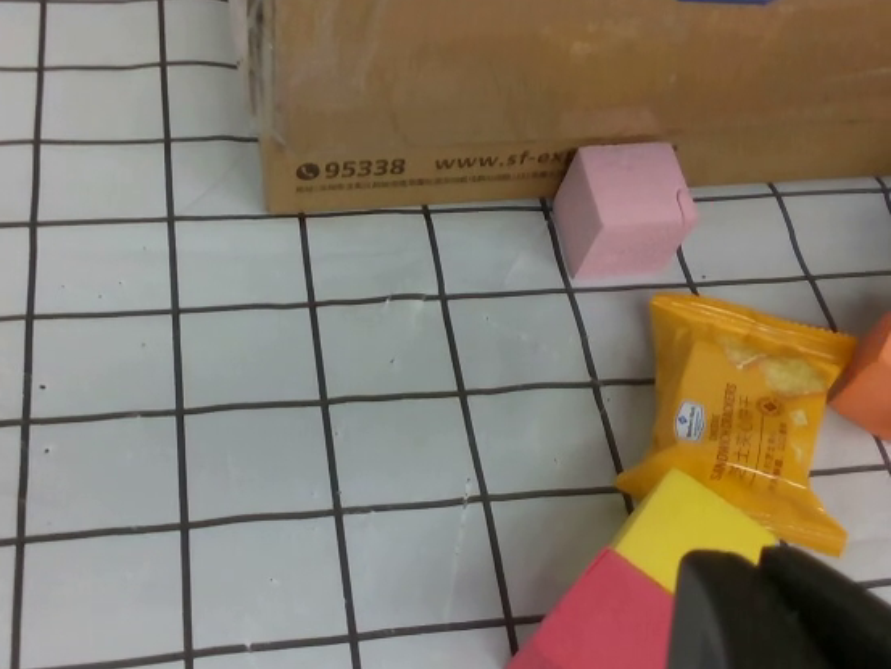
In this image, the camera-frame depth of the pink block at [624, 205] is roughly 0.359 metres.
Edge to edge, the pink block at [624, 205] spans 0.054 metres.
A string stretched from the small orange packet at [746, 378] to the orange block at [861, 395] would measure 0.055 metres.
